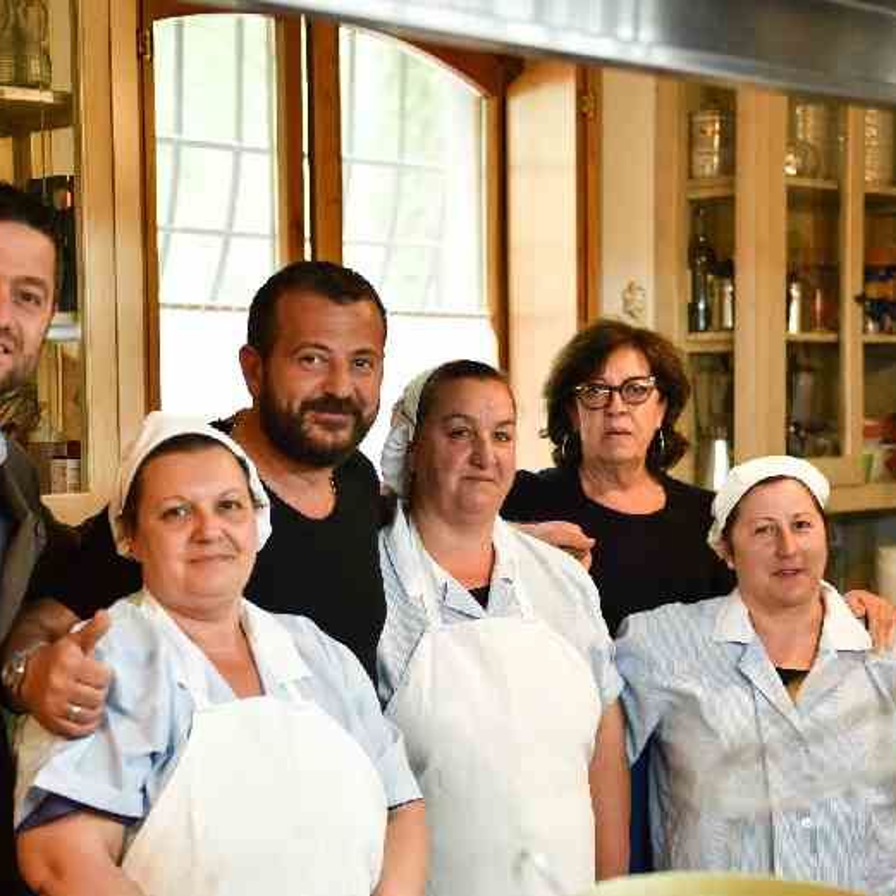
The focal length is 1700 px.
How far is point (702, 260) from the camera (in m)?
3.959
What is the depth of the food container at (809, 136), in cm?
410.5
